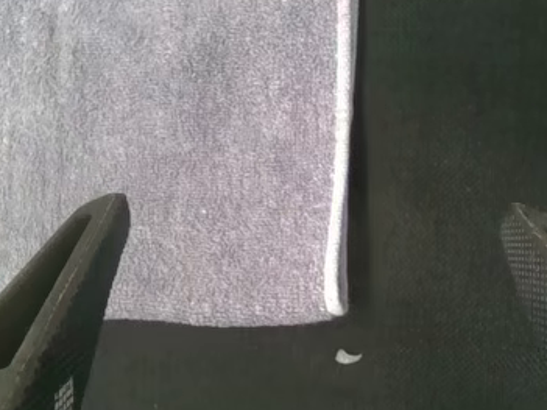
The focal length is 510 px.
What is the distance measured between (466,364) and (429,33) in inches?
5.51

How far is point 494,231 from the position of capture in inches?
8.08

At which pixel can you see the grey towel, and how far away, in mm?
(95, 94), 257 mm

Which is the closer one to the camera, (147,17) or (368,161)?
(368,161)

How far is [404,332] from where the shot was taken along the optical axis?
0.211m

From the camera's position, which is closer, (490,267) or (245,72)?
(490,267)

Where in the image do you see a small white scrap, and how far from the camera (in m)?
(351, 357), 0.216 m

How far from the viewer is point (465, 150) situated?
0.212 meters

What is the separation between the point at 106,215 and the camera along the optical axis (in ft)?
0.368

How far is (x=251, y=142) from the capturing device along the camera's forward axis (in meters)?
0.234

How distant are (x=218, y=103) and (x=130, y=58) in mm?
53

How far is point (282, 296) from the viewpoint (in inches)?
8.82

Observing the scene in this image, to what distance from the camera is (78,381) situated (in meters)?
0.093

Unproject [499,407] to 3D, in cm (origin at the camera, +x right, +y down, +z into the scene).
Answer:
(9.1, 8.2, 19.8)

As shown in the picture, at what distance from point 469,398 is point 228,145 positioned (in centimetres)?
15.1

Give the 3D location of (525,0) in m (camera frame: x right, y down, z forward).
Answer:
(0.103, -0.083, 0.210)

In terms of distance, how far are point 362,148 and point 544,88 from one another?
76 mm

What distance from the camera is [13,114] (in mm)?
270

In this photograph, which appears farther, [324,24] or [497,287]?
[324,24]
